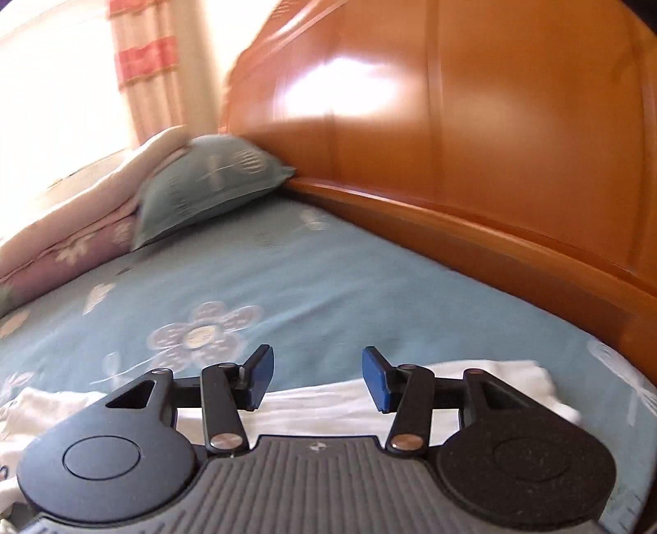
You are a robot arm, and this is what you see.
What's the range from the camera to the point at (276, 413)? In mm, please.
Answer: The depth is 213 mm.
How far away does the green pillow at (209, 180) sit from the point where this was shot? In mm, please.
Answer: Looks like 691 mm.
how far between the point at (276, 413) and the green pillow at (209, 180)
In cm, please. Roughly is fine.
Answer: 64 cm or so.
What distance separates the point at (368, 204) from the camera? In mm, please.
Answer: I'd estimate 463 mm.
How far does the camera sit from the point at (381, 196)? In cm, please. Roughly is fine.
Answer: I'd estimate 44 cm.
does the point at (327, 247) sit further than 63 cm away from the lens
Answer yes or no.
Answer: no
